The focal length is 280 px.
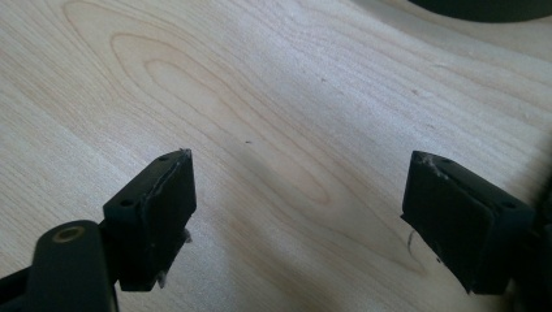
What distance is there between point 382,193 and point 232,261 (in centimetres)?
7.1

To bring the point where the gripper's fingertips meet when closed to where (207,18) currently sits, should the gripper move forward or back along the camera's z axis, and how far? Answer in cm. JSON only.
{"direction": "forward", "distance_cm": 1.9}

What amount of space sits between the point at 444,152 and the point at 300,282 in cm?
8.4

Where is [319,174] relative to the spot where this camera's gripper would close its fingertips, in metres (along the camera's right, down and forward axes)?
(0.010, 0.002, 0.011)

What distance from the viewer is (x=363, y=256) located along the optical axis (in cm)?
12.0

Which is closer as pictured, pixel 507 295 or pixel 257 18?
pixel 507 295

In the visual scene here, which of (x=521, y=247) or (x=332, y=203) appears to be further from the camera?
(x=332, y=203)

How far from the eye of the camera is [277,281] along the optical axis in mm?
121

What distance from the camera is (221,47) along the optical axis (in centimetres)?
13.0

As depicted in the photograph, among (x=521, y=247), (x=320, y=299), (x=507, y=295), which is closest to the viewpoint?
(x=521, y=247)

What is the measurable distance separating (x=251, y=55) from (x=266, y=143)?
0.041m

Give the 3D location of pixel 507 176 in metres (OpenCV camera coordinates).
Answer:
(0.099, 0.009, 0.120)

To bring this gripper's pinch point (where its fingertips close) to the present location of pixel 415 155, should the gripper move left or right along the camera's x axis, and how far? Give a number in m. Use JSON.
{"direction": "right", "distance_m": 0.035}

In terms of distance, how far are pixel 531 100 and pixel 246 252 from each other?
0.140 m

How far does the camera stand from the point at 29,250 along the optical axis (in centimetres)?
12.6

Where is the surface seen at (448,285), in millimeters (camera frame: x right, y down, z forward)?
(73, 55, 118)

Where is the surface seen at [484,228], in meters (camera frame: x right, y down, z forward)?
(0.047, 0.016, 0.063)

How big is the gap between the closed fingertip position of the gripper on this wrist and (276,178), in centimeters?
1.5

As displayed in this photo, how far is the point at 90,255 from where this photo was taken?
5.5 cm

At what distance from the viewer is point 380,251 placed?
120 mm

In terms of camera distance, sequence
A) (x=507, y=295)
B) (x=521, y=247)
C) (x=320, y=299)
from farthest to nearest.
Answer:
(x=320, y=299) > (x=507, y=295) > (x=521, y=247)

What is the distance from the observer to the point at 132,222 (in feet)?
0.209

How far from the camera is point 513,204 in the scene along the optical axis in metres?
0.062

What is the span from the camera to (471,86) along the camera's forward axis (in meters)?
0.124

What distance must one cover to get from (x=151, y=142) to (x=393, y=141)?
0.108 m

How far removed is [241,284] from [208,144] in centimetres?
6.2

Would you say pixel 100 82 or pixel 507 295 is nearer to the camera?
pixel 507 295
